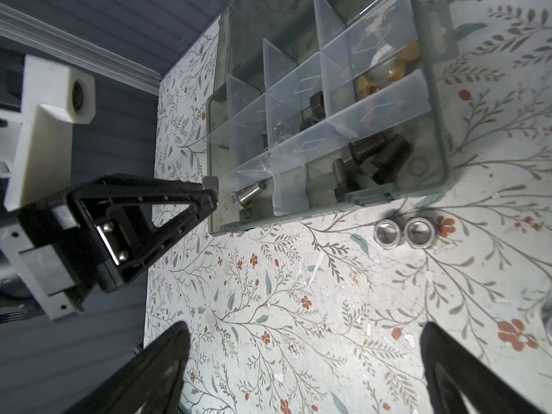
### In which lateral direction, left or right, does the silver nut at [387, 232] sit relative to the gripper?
Right

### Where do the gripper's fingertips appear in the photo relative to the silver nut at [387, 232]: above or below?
Below

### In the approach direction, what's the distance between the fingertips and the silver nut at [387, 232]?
11.3 centimeters

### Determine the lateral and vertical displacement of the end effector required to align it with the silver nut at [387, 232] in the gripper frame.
Right: 7.6 centimeters, down: 2.9 centimeters

